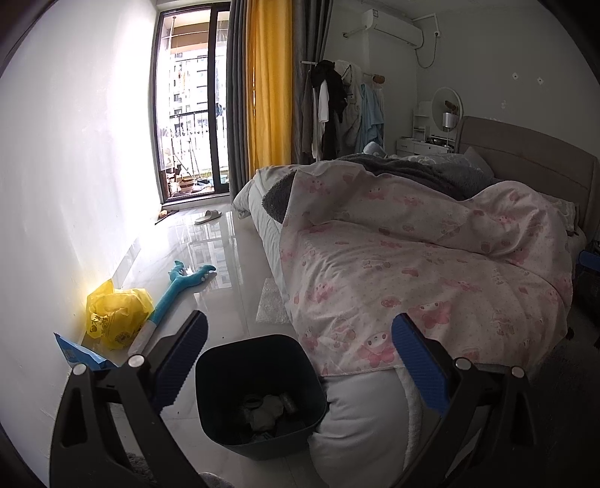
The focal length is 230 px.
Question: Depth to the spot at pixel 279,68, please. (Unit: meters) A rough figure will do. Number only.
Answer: 1.6

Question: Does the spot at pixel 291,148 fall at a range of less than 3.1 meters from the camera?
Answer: yes

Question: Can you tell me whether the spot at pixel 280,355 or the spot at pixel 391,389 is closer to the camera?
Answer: spot at pixel 391,389

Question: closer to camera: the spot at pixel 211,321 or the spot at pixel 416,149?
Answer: spot at pixel 211,321

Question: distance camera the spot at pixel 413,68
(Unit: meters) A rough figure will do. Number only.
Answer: 2.0

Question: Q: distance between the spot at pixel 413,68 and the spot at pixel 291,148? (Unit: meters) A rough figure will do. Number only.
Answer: 2.0

